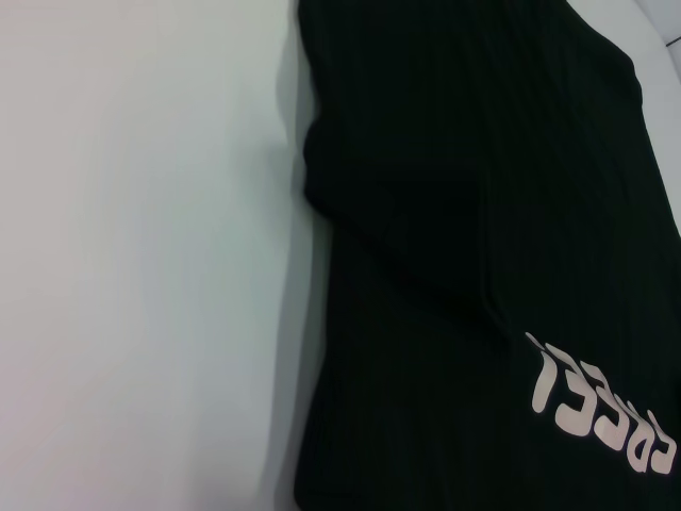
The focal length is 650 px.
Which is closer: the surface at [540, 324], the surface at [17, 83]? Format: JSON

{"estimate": "surface at [17, 83]"}

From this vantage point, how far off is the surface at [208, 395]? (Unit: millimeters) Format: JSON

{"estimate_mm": 196}

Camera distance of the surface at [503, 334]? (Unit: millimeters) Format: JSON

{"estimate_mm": 280}

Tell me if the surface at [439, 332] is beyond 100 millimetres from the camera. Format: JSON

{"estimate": true}

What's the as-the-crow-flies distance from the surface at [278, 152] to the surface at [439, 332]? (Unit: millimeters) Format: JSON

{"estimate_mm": 101}

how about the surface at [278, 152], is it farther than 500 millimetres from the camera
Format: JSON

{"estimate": false}

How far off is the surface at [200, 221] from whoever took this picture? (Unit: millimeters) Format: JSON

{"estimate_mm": 220}

